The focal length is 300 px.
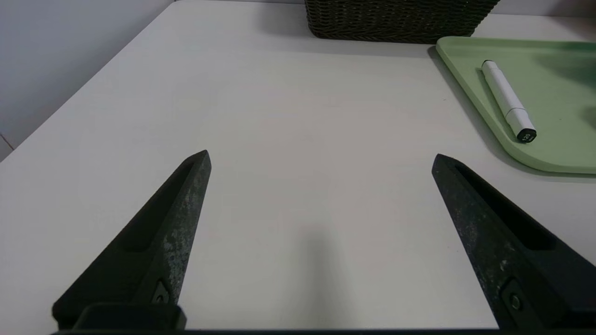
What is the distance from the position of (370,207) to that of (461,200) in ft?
0.389

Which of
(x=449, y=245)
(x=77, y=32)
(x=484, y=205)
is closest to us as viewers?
(x=484, y=205)

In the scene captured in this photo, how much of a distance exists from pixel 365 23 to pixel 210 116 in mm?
261

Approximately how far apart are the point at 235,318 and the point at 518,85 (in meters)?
0.392

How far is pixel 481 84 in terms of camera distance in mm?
349

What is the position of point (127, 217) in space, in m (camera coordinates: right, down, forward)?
(-0.118, 0.033, 0.208)

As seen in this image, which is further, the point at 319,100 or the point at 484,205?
the point at 319,100

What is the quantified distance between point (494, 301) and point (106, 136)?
301mm

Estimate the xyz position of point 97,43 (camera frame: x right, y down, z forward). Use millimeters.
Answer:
(-256, -161, 380)

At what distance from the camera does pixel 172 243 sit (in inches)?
3.27

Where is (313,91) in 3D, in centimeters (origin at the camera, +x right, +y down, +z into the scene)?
(1.8, -8.6, 33.2)

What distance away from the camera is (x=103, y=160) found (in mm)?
246

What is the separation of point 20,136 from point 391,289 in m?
0.360

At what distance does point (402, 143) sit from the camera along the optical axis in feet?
0.895

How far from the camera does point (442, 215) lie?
215 mm

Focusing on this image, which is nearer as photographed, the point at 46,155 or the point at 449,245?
the point at 449,245

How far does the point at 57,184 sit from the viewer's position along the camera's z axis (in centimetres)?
22.6

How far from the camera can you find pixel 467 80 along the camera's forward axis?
35.6cm

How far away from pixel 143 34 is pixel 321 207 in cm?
39.6

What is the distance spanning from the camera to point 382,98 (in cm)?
32.7

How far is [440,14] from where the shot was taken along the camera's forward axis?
39.6 centimetres

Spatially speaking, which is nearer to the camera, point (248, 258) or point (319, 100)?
point (248, 258)

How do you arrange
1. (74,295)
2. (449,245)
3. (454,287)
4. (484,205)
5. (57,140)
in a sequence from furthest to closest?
(57,140)
(449,245)
(454,287)
(484,205)
(74,295)
